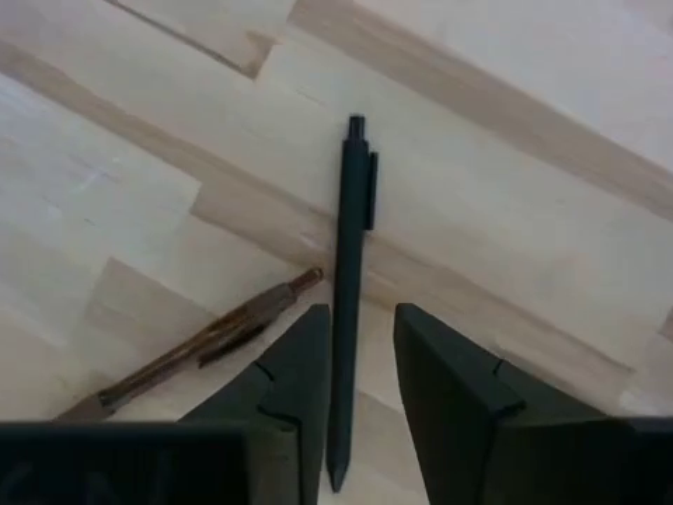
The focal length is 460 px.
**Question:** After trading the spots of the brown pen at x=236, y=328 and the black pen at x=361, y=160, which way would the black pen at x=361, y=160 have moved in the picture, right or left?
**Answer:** Left

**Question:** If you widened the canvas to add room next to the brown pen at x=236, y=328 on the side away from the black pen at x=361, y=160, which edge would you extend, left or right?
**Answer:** Left

